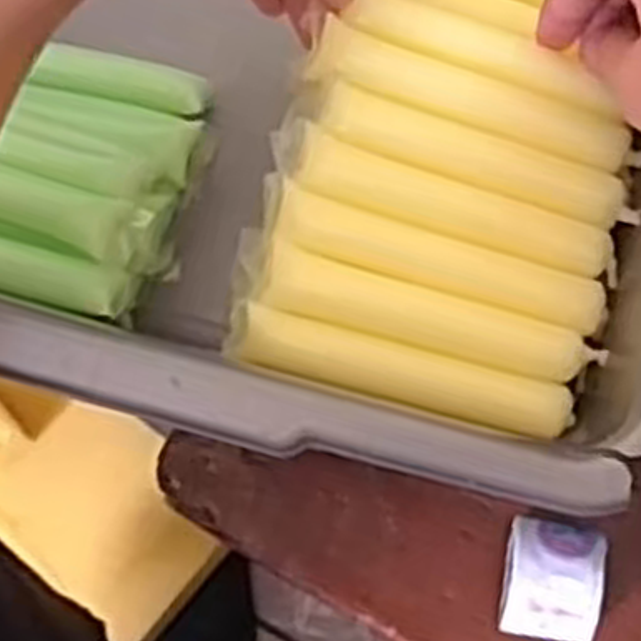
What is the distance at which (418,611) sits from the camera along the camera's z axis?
1.441ft

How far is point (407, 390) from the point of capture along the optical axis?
1.230ft

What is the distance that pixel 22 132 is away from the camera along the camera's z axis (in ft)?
1.29

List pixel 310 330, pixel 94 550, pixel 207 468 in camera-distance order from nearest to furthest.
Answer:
pixel 310 330
pixel 207 468
pixel 94 550

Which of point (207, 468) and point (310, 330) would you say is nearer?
point (310, 330)

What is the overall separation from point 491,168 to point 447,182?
0.01 metres

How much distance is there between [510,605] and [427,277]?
0.12 metres

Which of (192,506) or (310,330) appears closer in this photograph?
(310,330)

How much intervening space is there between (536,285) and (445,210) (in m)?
0.04

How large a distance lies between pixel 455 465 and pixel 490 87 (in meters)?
0.13

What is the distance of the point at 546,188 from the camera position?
0.38 metres

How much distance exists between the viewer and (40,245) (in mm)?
379

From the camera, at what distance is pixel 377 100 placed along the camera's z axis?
0.38 meters

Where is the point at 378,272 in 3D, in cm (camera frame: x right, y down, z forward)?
(1.8, -1.5, 37.7)

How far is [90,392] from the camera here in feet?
1.07

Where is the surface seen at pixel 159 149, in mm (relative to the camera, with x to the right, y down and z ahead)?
(-56, -60, 429)

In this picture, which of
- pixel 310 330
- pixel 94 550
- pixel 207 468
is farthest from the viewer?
pixel 94 550

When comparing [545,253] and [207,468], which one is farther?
[207,468]

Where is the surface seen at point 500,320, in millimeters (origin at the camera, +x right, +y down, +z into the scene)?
(55, 0, 375)

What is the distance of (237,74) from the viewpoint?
1.489 ft

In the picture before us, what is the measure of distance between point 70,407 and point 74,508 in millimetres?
56

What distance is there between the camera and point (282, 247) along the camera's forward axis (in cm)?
37.5

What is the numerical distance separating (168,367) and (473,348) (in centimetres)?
9.8
